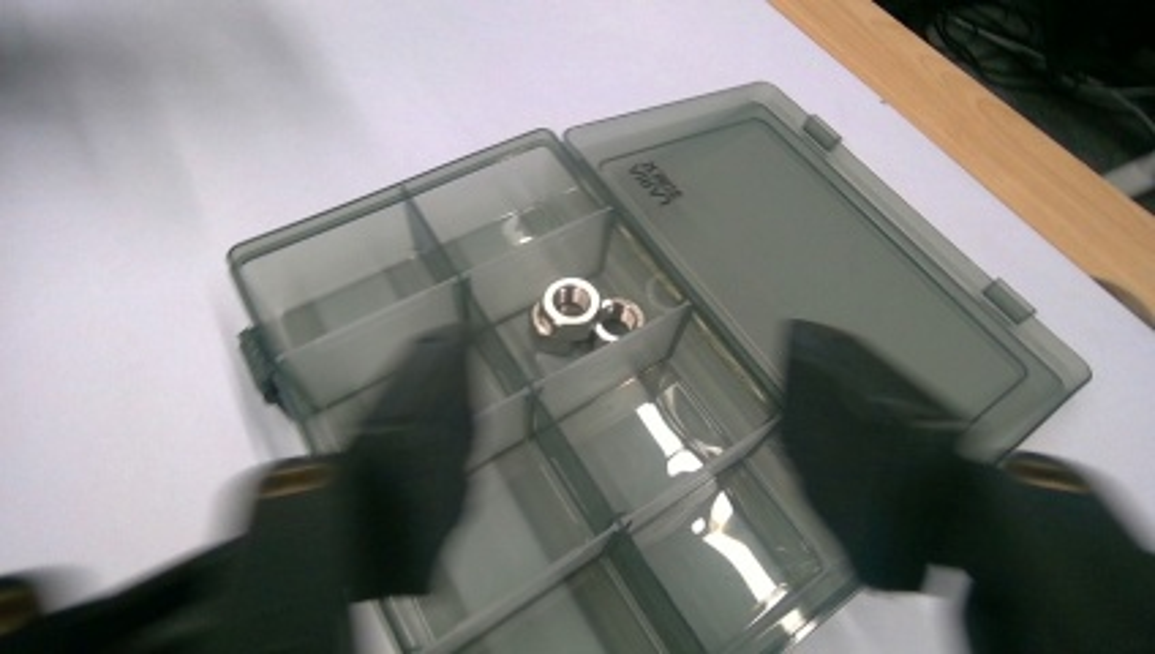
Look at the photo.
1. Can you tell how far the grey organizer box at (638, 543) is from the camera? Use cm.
about 20.1 centimeters
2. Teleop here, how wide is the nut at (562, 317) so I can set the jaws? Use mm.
about 22 millimeters
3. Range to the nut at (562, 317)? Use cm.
about 21.7 centimeters
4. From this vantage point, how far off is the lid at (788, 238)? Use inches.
about 10.7 inches
